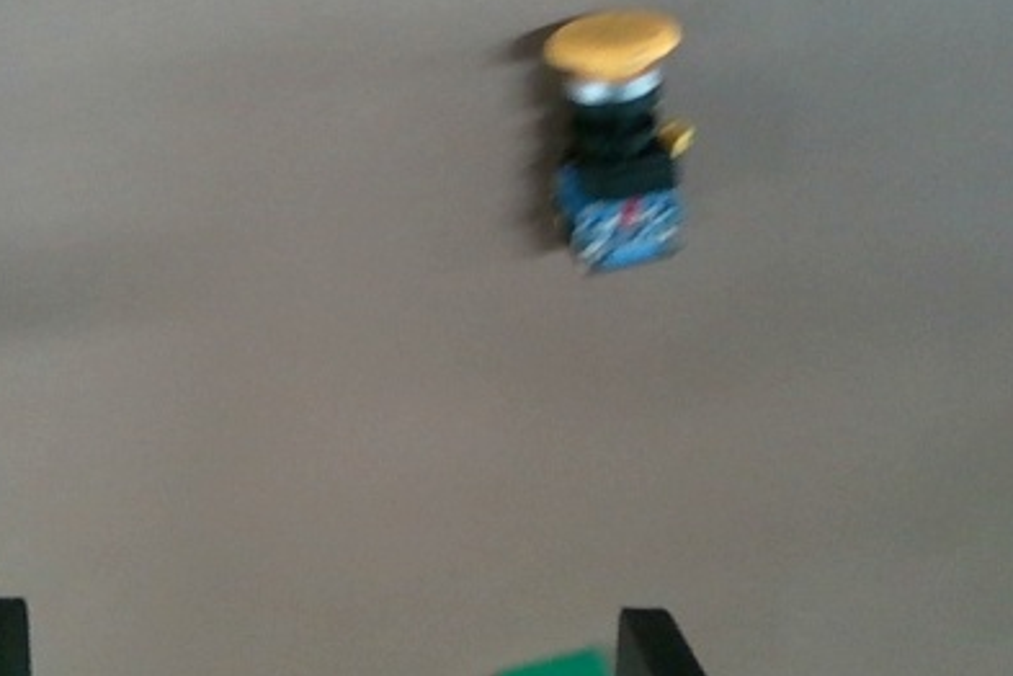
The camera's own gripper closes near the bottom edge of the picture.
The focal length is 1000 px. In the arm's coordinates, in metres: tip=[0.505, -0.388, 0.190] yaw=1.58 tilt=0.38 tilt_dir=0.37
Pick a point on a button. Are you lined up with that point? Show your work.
Button: at (612, 148)
Going straight down, the gripper lands at: (271, 223)
Offset right in the image ≈ 0.110 m
Offset up in the image ≈ 0.027 m
Image right, in the arm's axes = (cos(yaw), sin(yaw)) = (cos(1.58), sin(1.58)) = (-0.009, 1.000)
Image up, in the arm's axes = (-sin(yaw), cos(yaw)) = (-1.000, -0.009)
Move = offset right × image right + offset up × image up = 0.110 × (-0.009, 1.000) + 0.027 × (-1.000, -0.009) = (-0.028, 0.110) m
Goal = tip + move = (0.505, -0.388) + (-0.028, 0.110) = (0.477, -0.278) m
Distance to move = √((-0.028)² + 0.110²) = 0.114 m
Lined up (within 0.02 m)? 0.114 ≥ 0.02, so no
